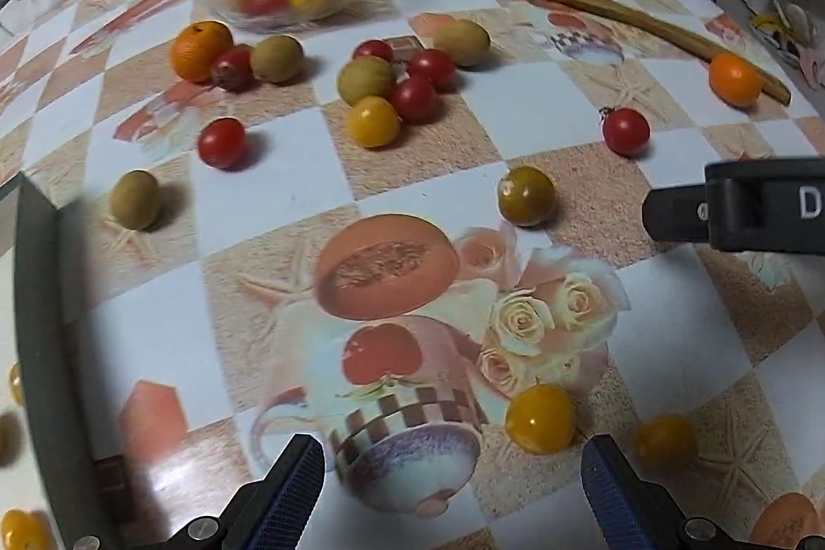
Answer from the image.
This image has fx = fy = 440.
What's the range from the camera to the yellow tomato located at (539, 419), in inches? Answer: About 5.0 inches
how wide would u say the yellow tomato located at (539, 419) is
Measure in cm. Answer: About 2.2 centimeters
